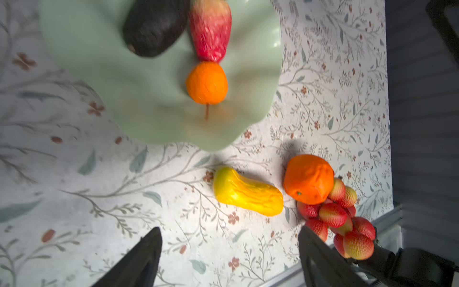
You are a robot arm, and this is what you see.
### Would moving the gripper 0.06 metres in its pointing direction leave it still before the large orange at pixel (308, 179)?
Yes

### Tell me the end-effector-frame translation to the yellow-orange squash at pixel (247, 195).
Right: 0.024 metres, down: 0.060 metres, forward: 0.095 metres

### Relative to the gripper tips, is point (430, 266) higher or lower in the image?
Lower

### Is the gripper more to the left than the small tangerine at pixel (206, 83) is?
No

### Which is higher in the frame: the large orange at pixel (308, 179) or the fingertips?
The large orange at pixel (308, 179)

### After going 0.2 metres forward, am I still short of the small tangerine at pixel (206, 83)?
No

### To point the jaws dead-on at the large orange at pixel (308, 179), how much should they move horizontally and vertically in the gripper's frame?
Right: 0.121 metres, down: 0.065 metres

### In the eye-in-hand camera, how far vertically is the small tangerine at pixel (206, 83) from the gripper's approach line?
Up: 0.062 metres

